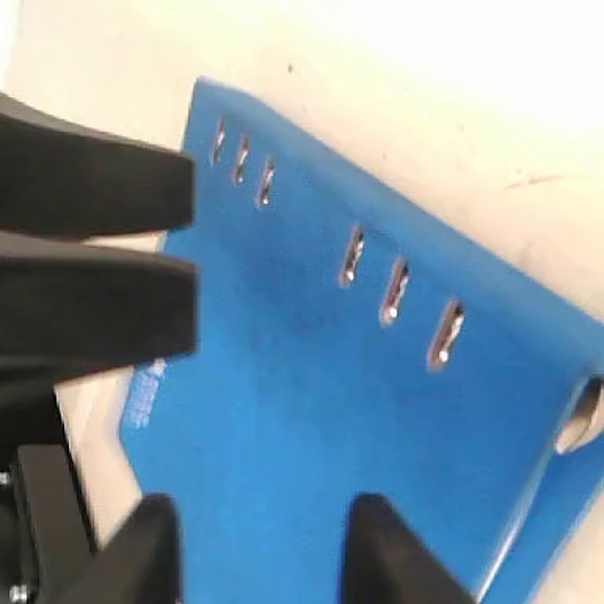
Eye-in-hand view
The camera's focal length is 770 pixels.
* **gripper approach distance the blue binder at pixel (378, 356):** 0.059 metres
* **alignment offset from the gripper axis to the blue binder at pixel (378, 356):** Right 0.027 metres, up 0.009 metres
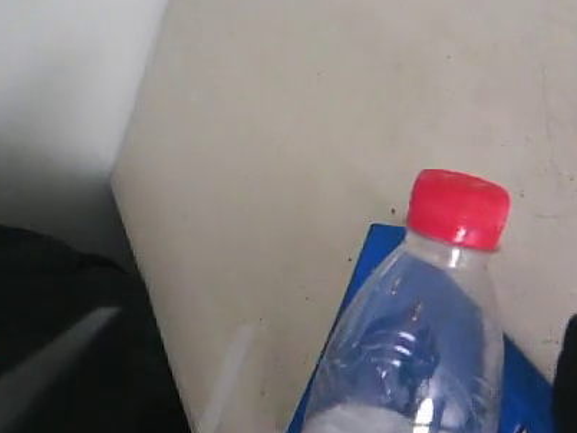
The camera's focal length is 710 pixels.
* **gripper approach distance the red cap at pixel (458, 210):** 0.102 metres
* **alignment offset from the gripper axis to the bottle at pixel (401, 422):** Right 0.017 metres, down 0.073 metres
